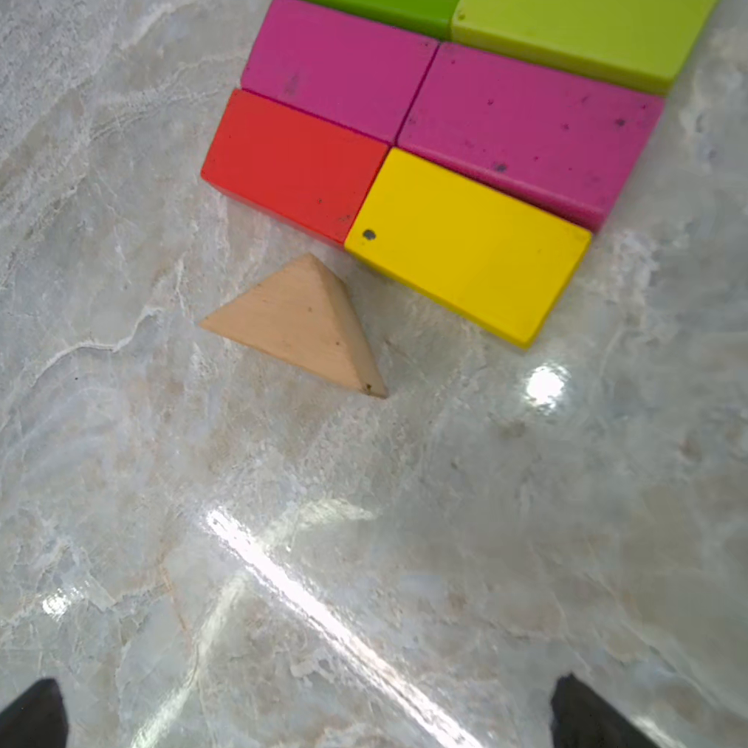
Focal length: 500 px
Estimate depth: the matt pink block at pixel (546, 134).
Estimated at 13.1 centimetres.
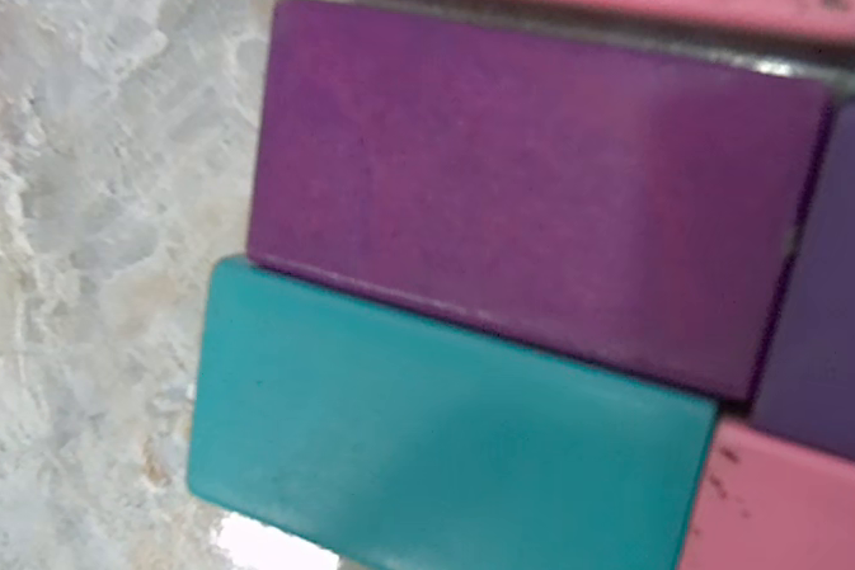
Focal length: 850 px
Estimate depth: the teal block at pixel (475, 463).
Estimated at 9.6 centimetres.
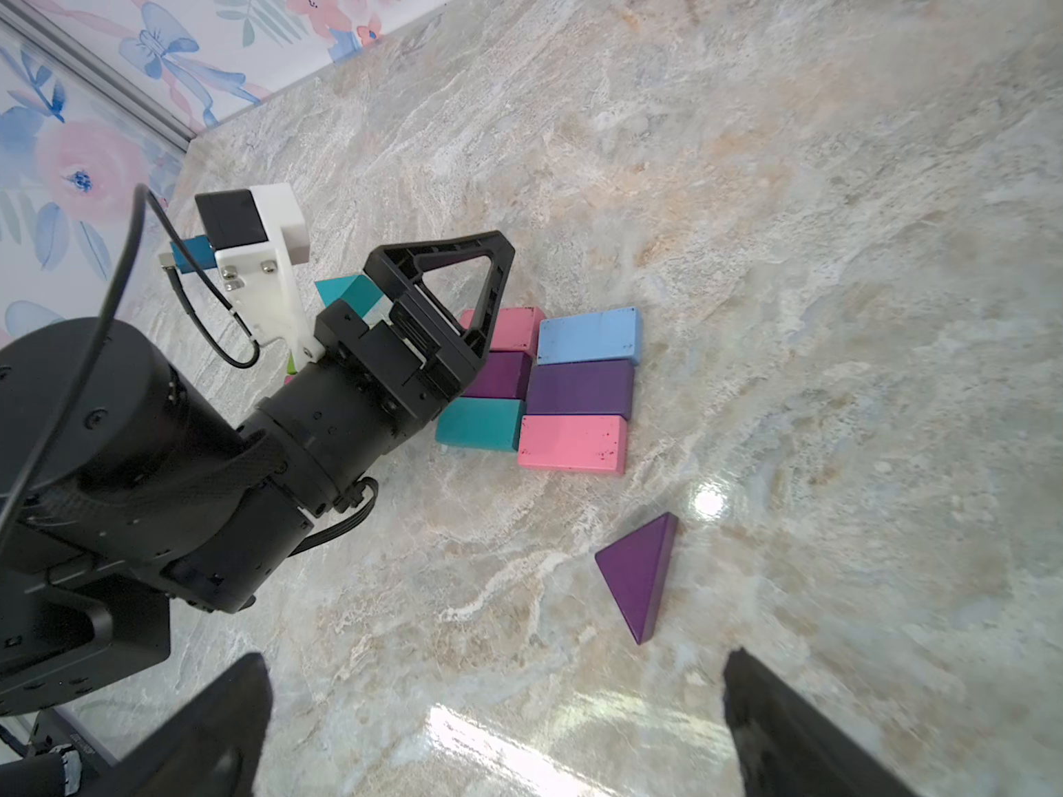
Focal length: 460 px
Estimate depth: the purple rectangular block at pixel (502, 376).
Estimated at 30.1 centimetres.
